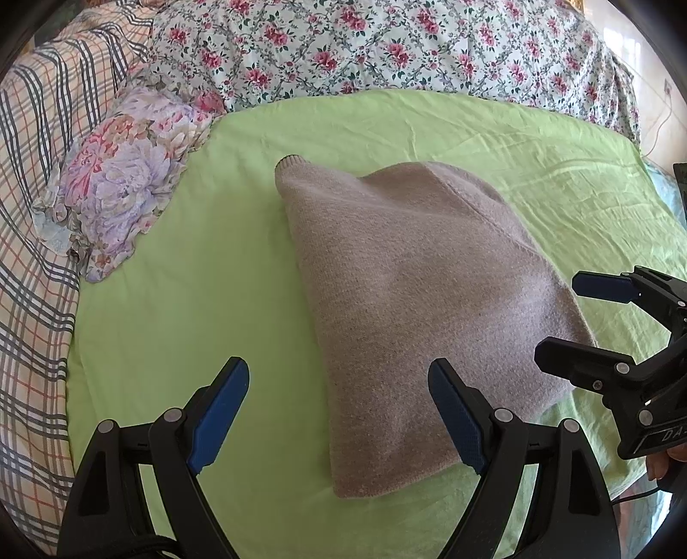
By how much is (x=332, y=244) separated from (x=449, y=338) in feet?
0.340

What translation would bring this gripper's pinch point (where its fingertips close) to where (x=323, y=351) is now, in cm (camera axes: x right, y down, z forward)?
(-1.0, 0.5, 3.1)

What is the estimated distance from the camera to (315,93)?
44.2cm

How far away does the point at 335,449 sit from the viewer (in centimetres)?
13.9

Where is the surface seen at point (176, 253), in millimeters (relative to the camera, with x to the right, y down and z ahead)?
(-220, -45, 305)

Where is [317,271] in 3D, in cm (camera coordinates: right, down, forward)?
(-1.5, -1.1, 18.3)

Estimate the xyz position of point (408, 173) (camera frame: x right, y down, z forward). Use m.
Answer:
(0.076, -0.126, 0.269)

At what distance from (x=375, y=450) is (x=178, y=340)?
216 millimetres

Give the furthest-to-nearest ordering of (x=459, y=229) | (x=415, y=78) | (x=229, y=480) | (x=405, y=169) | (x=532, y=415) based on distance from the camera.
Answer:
(x=415, y=78) → (x=405, y=169) → (x=459, y=229) → (x=229, y=480) → (x=532, y=415)

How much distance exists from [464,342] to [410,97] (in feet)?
1.612

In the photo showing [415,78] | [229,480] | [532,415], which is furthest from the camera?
[415,78]

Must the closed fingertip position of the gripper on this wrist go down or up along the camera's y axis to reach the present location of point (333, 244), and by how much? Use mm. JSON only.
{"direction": "up", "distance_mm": 66}

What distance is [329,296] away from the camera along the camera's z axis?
17.0 cm

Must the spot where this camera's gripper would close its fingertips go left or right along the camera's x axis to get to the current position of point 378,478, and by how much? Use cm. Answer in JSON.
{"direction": "right", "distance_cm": 2.3}

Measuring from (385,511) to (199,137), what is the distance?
65.7cm

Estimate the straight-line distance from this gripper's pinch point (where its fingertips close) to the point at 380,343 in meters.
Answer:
0.032

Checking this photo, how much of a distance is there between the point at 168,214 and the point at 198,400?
39.8 centimetres

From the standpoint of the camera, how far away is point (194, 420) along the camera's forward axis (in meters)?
0.066

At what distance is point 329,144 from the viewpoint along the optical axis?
1.264 ft

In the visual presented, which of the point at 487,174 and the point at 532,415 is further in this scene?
the point at 487,174

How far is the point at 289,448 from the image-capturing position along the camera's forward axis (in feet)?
0.558

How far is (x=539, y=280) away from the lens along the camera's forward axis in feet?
0.608

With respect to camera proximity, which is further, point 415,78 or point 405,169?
point 415,78

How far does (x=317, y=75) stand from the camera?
405mm

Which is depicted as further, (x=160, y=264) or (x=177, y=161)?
(x=177, y=161)

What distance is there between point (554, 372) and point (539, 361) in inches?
0.41

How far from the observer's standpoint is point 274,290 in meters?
0.256
